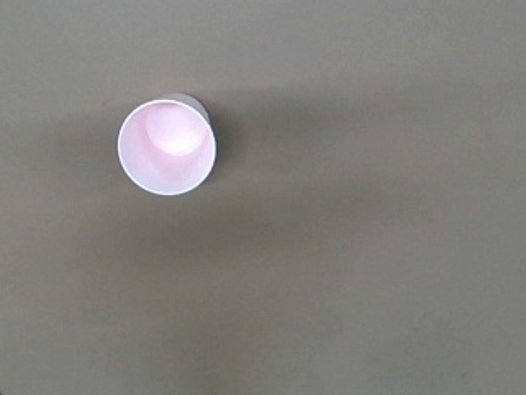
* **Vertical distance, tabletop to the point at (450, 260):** 0.0 centimeters
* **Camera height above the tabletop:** 55.4 centimeters
